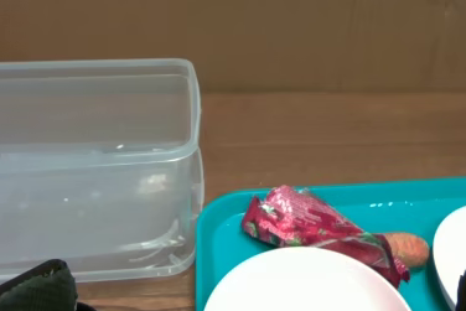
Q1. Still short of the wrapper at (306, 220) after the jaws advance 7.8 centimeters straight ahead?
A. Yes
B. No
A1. A. Yes

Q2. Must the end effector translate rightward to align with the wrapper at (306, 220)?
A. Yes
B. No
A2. A. Yes

